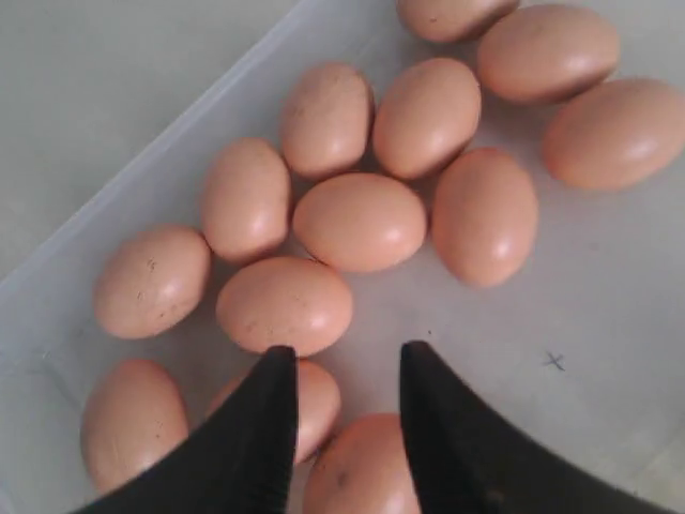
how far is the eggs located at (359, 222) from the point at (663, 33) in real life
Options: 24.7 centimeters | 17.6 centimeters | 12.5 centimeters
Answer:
17.6 centimeters
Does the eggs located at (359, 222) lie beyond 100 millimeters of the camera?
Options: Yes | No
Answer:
Yes
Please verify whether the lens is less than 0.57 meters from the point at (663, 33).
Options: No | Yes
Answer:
Yes
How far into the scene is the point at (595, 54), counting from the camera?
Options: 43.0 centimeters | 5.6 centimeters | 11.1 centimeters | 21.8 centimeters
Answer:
21.8 centimeters
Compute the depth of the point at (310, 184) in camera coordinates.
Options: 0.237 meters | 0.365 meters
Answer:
0.237 meters
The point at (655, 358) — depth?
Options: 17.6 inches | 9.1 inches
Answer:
9.1 inches
